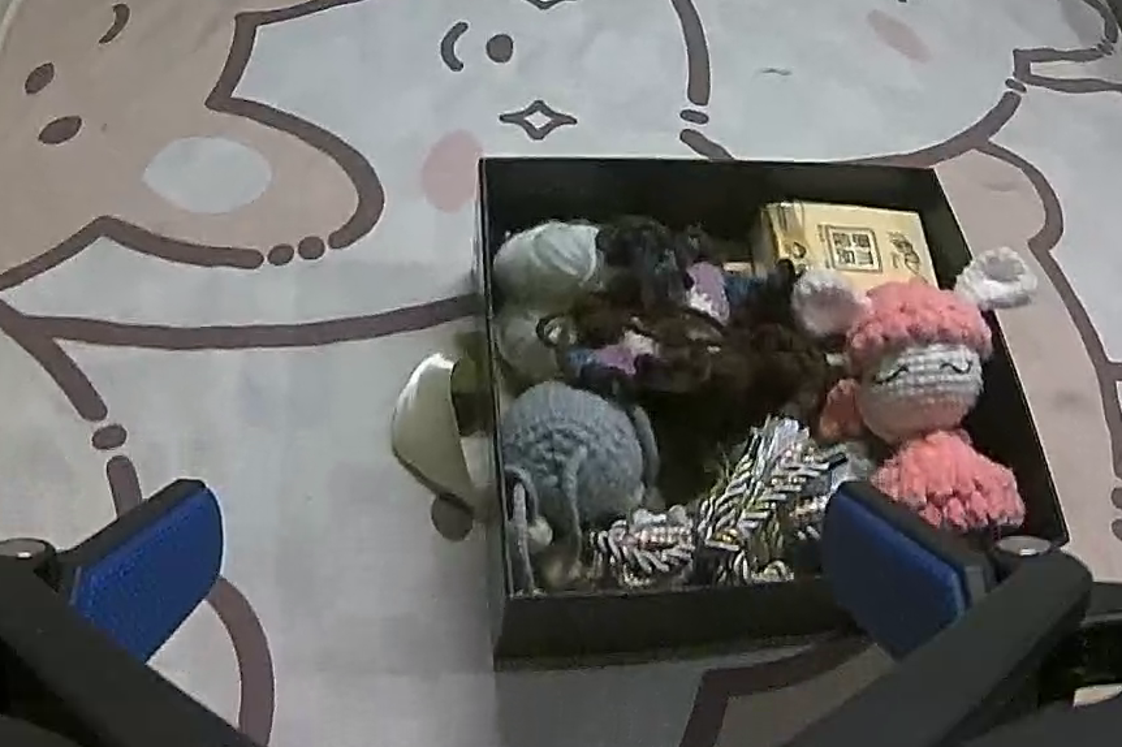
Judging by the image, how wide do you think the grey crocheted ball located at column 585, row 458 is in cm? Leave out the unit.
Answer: 4.2
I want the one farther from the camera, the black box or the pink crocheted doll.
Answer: black box
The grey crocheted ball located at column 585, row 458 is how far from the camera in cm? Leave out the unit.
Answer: 30.7
